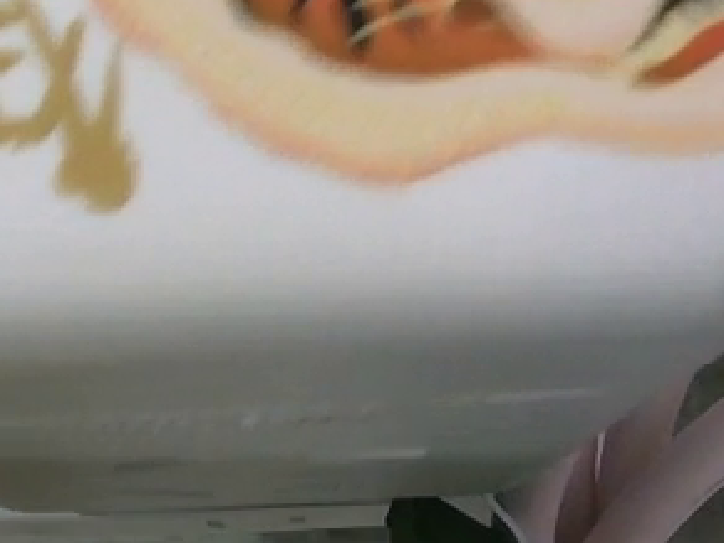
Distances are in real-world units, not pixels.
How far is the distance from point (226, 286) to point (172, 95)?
1.1 cm

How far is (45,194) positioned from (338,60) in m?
0.018

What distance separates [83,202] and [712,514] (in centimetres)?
16.1

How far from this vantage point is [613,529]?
14.3cm

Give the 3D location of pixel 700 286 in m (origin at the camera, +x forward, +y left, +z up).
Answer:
(0.062, -0.017, -0.001)

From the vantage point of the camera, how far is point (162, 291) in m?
0.058

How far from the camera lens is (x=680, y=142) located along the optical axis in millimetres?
63

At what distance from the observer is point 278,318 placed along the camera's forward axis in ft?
0.196

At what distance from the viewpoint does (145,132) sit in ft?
0.193

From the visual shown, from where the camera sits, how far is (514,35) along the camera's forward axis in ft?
0.208

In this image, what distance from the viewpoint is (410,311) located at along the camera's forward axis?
6.1 cm

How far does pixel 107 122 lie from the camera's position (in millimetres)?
59

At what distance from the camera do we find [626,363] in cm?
7.0

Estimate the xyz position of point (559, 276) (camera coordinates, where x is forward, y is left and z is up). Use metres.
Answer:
(0.061, -0.010, 0.000)

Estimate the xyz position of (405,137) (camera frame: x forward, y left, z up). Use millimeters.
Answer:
(61, -2, 7)
